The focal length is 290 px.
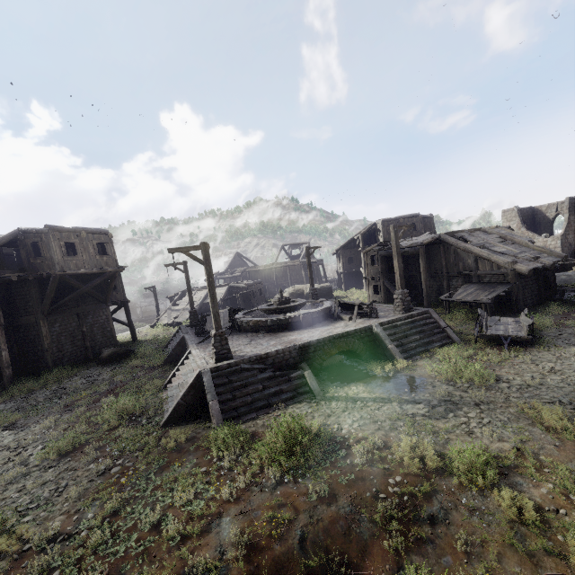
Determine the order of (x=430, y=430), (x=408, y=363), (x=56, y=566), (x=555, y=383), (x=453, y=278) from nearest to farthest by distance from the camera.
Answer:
(x=56, y=566), (x=430, y=430), (x=555, y=383), (x=408, y=363), (x=453, y=278)

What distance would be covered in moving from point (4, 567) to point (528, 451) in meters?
11.1

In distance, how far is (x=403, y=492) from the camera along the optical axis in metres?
6.15

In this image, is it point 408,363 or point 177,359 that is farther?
point 177,359

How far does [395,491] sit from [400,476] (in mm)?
402

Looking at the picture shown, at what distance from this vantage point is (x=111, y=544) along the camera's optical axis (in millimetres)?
5672

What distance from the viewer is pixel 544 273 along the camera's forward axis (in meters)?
19.8

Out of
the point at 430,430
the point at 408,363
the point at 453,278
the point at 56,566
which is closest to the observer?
the point at 56,566

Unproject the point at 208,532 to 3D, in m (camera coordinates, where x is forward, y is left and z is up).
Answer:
(5.67, 1.55, -4.83)

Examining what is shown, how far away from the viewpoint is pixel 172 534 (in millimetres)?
5684

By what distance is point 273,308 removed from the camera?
55.2ft

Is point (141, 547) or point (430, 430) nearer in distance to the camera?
point (141, 547)

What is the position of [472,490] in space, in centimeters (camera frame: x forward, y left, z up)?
(592, -380, -417)

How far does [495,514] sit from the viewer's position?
539cm

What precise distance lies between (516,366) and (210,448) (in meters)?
11.3

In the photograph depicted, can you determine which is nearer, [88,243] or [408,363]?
[408,363]

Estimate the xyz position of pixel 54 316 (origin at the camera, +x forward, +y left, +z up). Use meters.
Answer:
(19.77, 16.03, -2.01)

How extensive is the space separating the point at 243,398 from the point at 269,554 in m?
5.40

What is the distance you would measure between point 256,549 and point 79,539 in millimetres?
3678

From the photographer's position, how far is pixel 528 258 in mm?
19422

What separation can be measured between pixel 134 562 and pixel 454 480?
646 centimetres

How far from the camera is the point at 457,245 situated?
2141 cm

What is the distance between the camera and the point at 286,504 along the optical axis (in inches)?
239
